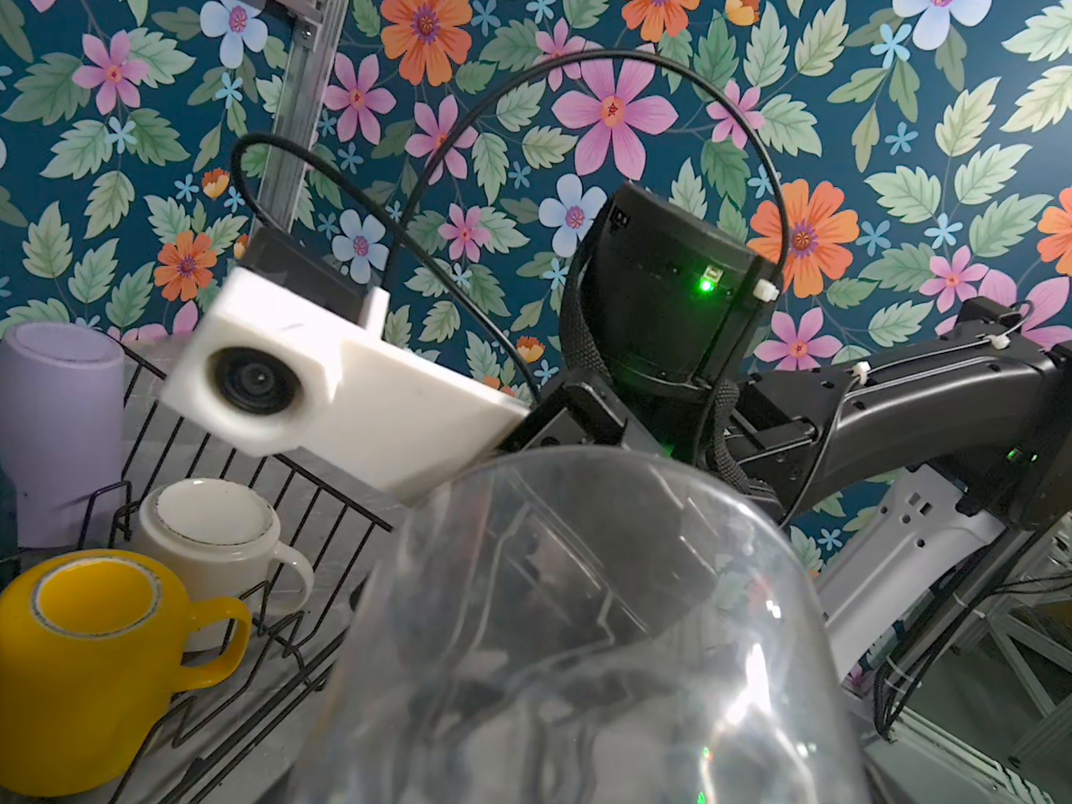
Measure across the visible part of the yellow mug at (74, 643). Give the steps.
Real size ~ 9.6 cm
Endpoints: (17, 580), (151, 727)
Size in the image = sqrt((151 - 17)**2 + (727 - 580)**2) = 199 px
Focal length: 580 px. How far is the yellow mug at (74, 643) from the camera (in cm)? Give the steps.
Depth = focal length * real size / size in the image = 580 * 9.6 / 199 = 28.0 cm
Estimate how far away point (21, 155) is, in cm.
51.4
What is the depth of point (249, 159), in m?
0.739
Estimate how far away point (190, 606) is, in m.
0.327
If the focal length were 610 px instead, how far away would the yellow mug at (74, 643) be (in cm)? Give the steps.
Depth = focal length * real size / size in the image = 610 * 9.6 / 199 = 29.4 cm
